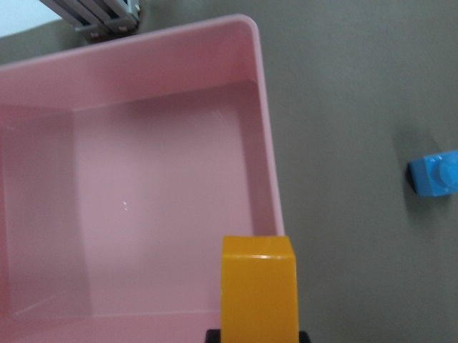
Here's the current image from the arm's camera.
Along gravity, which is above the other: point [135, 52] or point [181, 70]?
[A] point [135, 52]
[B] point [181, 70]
[A]
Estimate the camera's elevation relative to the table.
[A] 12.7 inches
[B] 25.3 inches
[A]
